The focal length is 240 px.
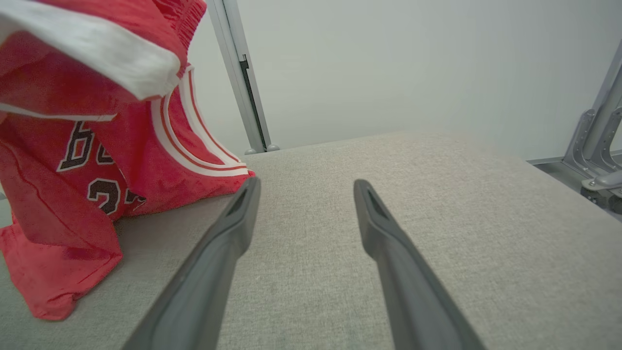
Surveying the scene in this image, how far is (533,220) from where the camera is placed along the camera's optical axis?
8.45 inches

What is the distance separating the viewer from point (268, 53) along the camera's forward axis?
23.38 inches

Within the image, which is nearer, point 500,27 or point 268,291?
point 268,291

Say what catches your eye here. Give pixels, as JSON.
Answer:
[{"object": "jersey", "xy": [96, 145]}]

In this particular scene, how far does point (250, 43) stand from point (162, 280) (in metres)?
0.56

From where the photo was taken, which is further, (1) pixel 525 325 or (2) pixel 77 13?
(1) pixel 525 325

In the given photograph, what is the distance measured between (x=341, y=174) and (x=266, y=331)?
200mm

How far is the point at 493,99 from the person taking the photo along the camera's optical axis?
0.66m

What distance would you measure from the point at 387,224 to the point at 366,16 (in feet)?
2.03

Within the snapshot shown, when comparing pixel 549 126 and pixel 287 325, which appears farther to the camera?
pixel 549 126

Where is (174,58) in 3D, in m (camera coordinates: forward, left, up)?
(0.148, 0.085, 0.071)

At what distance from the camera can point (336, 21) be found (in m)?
0.56

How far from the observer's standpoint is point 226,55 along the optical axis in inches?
23.36

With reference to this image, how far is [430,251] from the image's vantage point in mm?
203

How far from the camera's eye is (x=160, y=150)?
238mm

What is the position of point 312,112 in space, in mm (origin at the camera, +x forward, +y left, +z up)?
(675, -8, 168)

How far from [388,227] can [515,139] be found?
906 millimetres

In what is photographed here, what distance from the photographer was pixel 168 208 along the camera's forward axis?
293 mm
